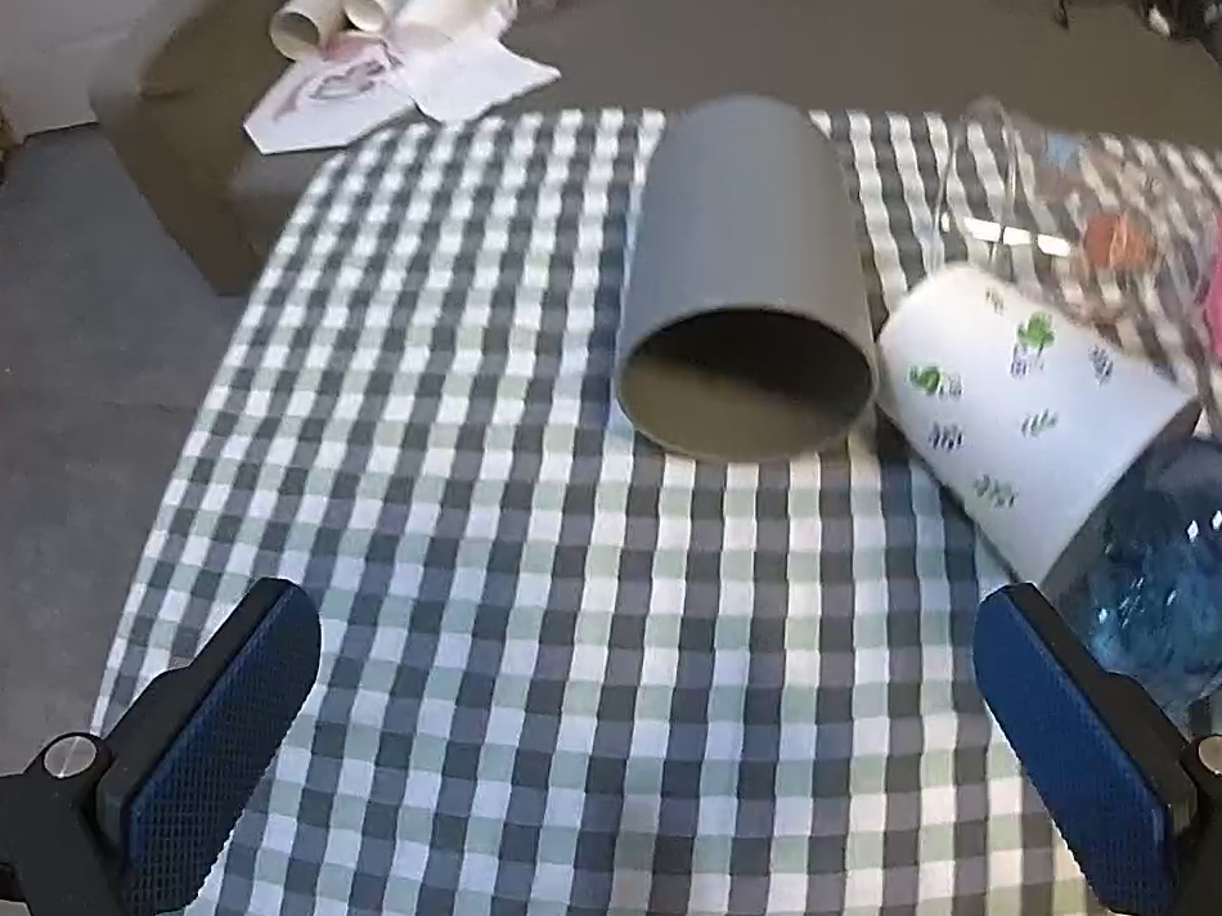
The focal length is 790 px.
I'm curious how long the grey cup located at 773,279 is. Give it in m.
~0.114 m.
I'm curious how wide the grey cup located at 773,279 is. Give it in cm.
~6.4 cm.
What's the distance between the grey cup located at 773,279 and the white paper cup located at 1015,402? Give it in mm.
~68 mm.
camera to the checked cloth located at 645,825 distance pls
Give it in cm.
~17.2 cm.
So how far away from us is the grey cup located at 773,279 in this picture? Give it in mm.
~191 mm.
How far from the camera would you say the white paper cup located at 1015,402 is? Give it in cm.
~18.1 cm.
